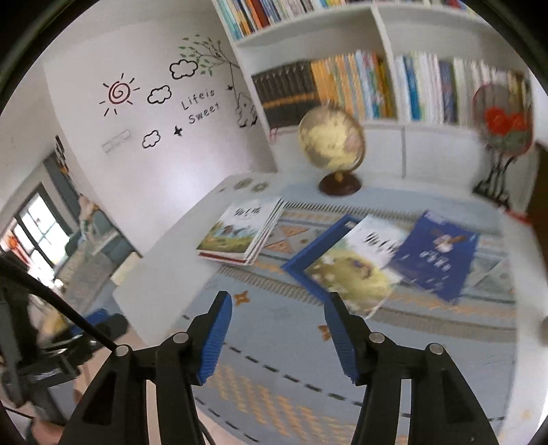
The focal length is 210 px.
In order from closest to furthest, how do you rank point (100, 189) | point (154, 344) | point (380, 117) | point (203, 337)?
point (203, 337)
point (154, 344)
point (380, 117)
point (100, 189)

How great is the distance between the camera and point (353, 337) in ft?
0.25

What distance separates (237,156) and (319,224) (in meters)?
1.88

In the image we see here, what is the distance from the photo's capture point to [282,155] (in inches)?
30.80

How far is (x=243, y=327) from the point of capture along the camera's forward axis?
1.256 ft

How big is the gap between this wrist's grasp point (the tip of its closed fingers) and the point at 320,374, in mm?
236

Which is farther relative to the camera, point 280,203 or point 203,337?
point 280,203

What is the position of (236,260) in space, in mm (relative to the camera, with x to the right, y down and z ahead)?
(-95, 42, 490)

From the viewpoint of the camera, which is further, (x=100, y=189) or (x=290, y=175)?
(x=100, y=189)

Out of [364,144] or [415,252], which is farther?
[364,144]

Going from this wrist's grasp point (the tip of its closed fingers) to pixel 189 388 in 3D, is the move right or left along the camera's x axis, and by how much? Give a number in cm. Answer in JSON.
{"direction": "left", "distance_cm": 2.9}

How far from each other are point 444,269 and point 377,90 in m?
0.54

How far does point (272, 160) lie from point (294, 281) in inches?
97.23

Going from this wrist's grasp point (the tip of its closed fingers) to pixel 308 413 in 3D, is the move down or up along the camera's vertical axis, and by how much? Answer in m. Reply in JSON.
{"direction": "down", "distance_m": 0.217}

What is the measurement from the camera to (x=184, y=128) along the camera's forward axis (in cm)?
151.9

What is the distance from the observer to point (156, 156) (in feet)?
4.53

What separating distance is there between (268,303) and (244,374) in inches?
6.00

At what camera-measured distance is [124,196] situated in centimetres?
124.4

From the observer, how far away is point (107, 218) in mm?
1341

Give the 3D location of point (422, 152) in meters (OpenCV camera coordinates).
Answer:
(0.450, -0.278, 0.494)

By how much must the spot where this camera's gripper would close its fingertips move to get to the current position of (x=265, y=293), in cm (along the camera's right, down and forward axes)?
(-2.3, 6.9, 30.2)

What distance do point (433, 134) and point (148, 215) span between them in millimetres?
1803

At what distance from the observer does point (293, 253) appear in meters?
0.49

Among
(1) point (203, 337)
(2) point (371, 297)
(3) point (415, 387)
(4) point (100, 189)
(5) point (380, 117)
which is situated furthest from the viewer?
(4) point (100, 189)

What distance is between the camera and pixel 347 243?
0.45 m

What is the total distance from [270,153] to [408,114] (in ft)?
7.44

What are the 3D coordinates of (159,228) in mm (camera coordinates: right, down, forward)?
(-970, -118, 1559)
